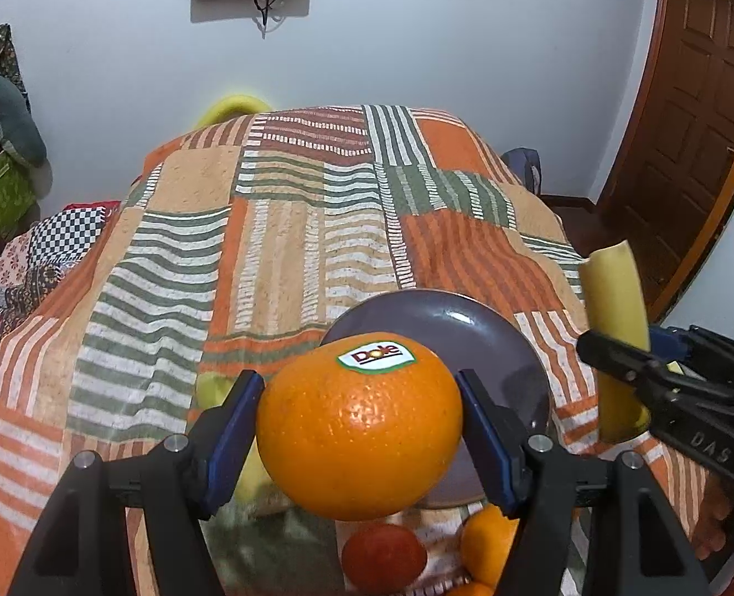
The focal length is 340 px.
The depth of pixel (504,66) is 114.9 cm.
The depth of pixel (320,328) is 28.7 cm.
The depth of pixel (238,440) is 8.3 cm.
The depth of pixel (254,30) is 85.2 cm.
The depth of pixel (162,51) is 78.7 cm.
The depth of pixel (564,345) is 29.2 cm.
